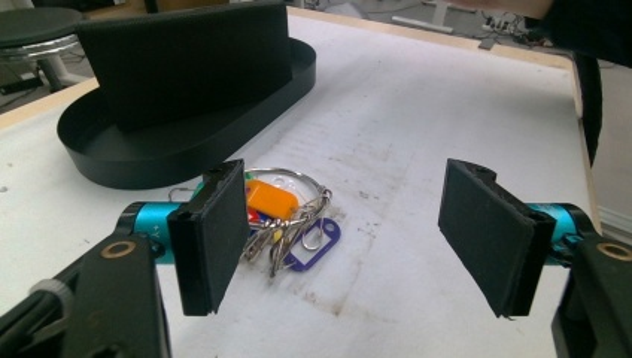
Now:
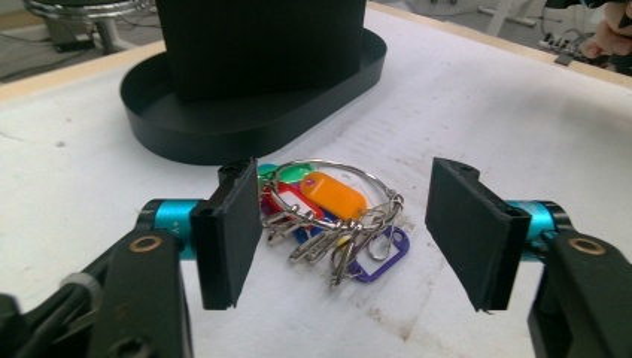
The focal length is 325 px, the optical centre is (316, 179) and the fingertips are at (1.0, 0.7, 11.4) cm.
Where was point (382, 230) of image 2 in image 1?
[311, 223]
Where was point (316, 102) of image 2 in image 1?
[252, 114]
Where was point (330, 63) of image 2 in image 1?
[262, 76]
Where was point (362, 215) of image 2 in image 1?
[294, 212]
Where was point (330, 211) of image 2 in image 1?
[265, 213]
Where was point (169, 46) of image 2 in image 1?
[102, 83]
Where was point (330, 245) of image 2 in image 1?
[264, 243]
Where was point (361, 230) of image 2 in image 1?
[288, 225]
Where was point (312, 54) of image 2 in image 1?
[244, 70]
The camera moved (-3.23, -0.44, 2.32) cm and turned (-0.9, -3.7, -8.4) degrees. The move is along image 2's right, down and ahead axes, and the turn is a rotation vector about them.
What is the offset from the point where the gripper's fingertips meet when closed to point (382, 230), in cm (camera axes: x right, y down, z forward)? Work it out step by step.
Match in image 1: (311, 223)
Lens distortion: small
Corrected for the turn = (311, 223) rotated by (0.9, 3.7, 8.4) degrees = (326, 218)
Disparity in x = 326 - 382 = -56 px
Pixels from centre = 326 - 316 = 10 px
Depth = (focal length * move right - pixels from centre * move ahead) / disparity = (325 * (-3.23) - 10 * 2.32) / (-56) = (-1049.75 - 23.2) / (-56) = -1072.95 / (-56) = 19.2 cm
Right of the camera = (x - centre x) * depth / focal length = (382 - 316) * 19.2 / 325 = 3.9 cm
Down from the camera = (y - centre y) * depth / focal length = (230 - 179) * 19.2 / 325 = 3.0 cm
From the fingertips = (right, down, depth) - fingertips = (3.9, 3.0, 19.2) - (1.0, 0.7, 11.4) = (2.9, 2.3, 7.8) cm
Between the fingers? no
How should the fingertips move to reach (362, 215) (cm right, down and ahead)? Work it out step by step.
Match in image 1: (294, 212)
Lens distortion: small
Corrected for the turn = (294, 212) rotated by (0.9, 3.7, 8.4) degrees = (311, 205)
Disparity in x = 311 - 362 = -51 px
Pixels from centre = 311 - 316 = -5 px
Depth = (focal length * move right - pixels from centre * move ahead) / disparity = (325 * (-3.23) - (-5) * 2.32) / (-51) = (-1049.75 - (-11.6)) / (-51) = -1038.15 / (-51) = 20.4 cm
Right of the camera = (x - centre x) * depth / focal length = (362 - 316) * 20.4 / 325 = 2.9 cm
Down from the camera = (y - centre y) * depth / focal length = (215 - 179) * 20.4 / 325 = 2.3 cm
From the fingertips = (right, down, depth) - fingertips = (2.9, 2.3, 20.4) - (1.0, 0.7, 11.4) = (1.9, 1.6, 9.0) cm
Between the fingers? no
